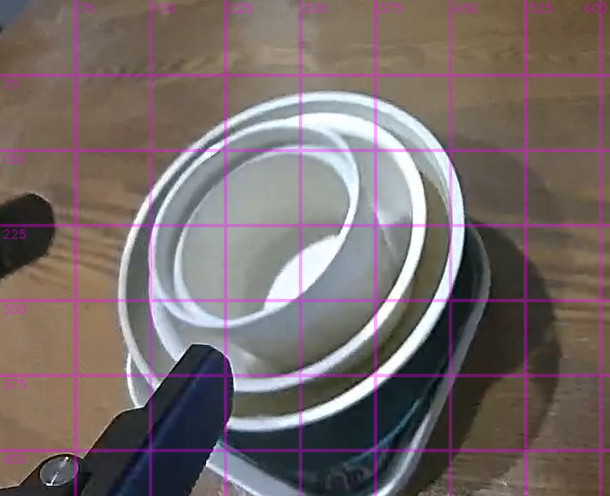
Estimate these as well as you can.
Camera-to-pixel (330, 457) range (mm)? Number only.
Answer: 197
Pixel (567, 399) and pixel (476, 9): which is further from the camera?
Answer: pixel (476, 9)
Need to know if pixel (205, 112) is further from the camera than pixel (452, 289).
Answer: Yes.
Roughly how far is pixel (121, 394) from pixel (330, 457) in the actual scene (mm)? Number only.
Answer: 147
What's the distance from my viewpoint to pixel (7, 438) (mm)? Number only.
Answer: 314
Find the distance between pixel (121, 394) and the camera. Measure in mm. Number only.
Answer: 296
